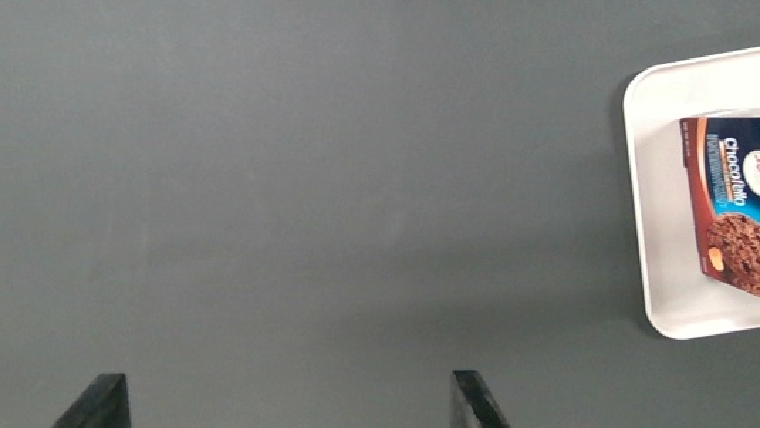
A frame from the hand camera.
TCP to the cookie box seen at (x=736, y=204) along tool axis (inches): 10.9
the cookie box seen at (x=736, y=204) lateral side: right
